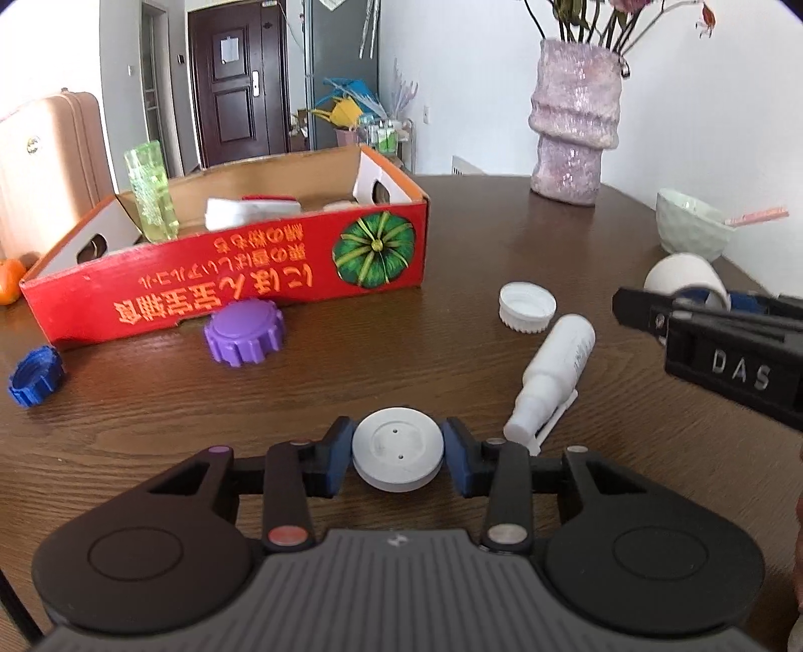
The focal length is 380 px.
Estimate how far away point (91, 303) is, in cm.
20.3
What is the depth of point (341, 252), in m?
0.247
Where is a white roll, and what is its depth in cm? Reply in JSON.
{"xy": [685, 281], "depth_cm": 12.8}
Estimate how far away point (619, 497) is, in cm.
6.5
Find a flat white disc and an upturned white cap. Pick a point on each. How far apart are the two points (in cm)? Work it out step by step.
Flat white disc: pixel (398, 454), depth ≈ 13.8 cm
Upturned white cap: pixel (527, 306), depth ≈ 24.2 cm
Gap in the image plane ≈ 10.8 cm
Depth gap = 24.2 - 13.8 = 10.4 cm
Distance = √(gap in the image plane² + depth gap²) = √(10.8² + 10.4²) = 15.0 cm
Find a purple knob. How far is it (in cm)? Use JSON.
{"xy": [245, 331], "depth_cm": 21.5}
